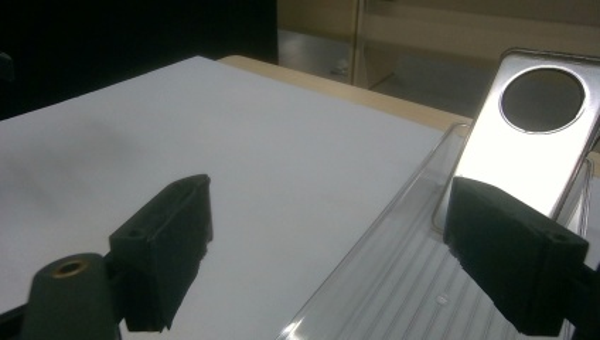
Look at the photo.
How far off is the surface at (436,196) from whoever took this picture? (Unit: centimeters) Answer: 30.9 cm.
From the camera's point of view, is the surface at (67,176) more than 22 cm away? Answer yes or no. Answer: Yes.
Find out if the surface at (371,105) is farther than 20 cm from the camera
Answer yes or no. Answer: Yes.
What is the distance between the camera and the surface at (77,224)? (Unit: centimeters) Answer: 29.1 cm.
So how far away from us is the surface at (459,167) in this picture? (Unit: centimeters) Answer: 26.5 cm.
